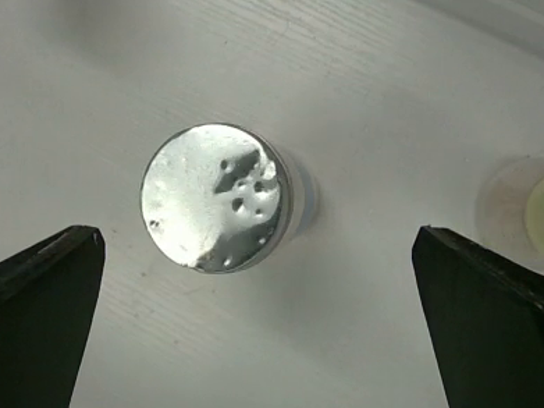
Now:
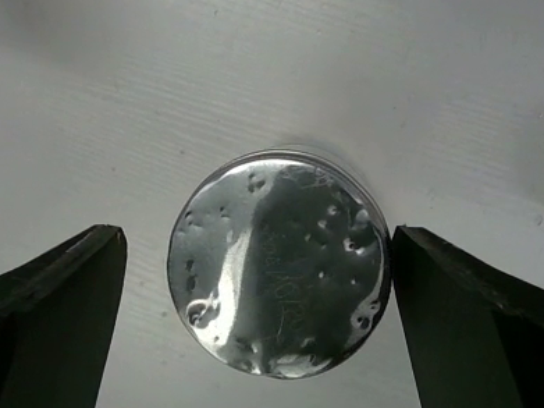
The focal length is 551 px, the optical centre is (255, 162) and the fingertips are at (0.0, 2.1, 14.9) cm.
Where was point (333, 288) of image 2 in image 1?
[243, 215]
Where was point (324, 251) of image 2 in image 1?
[242, 190]
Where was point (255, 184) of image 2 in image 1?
[207, 139]
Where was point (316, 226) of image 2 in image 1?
[242, 174]
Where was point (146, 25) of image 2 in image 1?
[171, 44]
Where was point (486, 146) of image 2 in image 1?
[419, 177]
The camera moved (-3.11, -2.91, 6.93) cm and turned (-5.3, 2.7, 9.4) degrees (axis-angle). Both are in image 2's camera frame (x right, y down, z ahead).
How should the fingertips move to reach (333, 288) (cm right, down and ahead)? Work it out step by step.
In image 1: (243, 215)
Lens distortion: small
Without the rotation = (243, 215) rotated by (5.3, -2.7, -9.4) degrees = (222, 168)
Parallax in y = 168 - 288 = -120 px
Pixels from centre = 168 - 162 = 6 px
Depth = (focal length · move down - pixels from centre · move ahead) / parallax = (551 · (-2.91) - 6 · 6.93) / (-120) = (-1603.41 - 41.58) / (-120) = -1644.99 / (-120) = 13.7 cm
Right of the camera = (x - centre x) · depth / focal length = (333 - 255) · 13.7 / 551 = 1.9 cm
Down from the camera = (y - centre y) · depth / focal length = (288 - 162) · 13.7 / 551 = 3.1 cm
Offset = (right, down, depth) - fingertips = (1.9, 3.1, 13.7) - (0.0, 2.1, 14.9) = (1.9, 1.0, -1.2) cm
Would the fingertips close on that exact spot? yes
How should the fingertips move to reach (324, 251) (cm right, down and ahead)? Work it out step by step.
In image 1: (242, 190)
Lens distortion: small
Without the rotation = (242, 190) rotated by (5.3, -2.7, -9.4) degrees = (217, 143)
Parallax in y = 143 - 251 = -108 px
Pixels from centre = 143 - 162 = -19 px
Depth = (focal length · move down - pixels from centre · move ahead) / parallax = (551 · (-2.91) - (-19) · 6.93) / (-108) = (-1603.41 - (-131.67)) / (-108) = -1471.74 / (-108) = 13.6 cm
Right of the camera = (x - centre x) · depth / focal length = (324 - 255) · 13.6 / 551 = 1.7 cm
Down from the camera = (y - centre y) · depth / focal length = (251 - 162) · 13.6 / 551 = 2.2 cm
Offset = (right, down, depth) - fingertips = (1.7, 2.2, 13.6) - (0.0, 2.1, 14.9) = (1.7, 0.1, -1.3) cm
Would the fingertips close on that exact spot? yes
